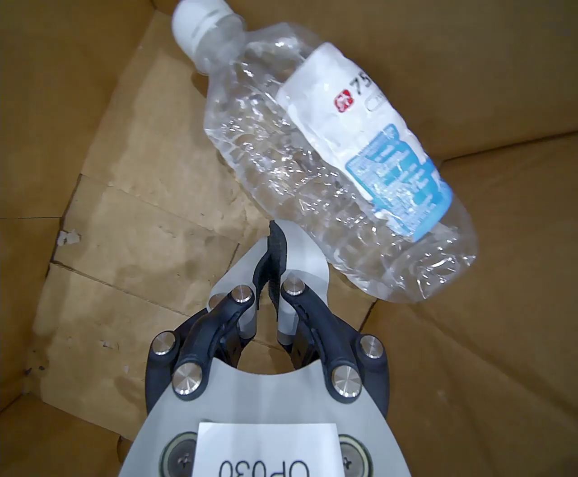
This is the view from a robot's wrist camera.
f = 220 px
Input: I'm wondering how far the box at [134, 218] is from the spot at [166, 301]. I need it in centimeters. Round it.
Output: 6 cm
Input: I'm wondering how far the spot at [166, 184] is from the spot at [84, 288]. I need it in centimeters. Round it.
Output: 9 cm
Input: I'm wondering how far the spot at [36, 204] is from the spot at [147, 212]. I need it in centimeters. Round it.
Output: 5 cm
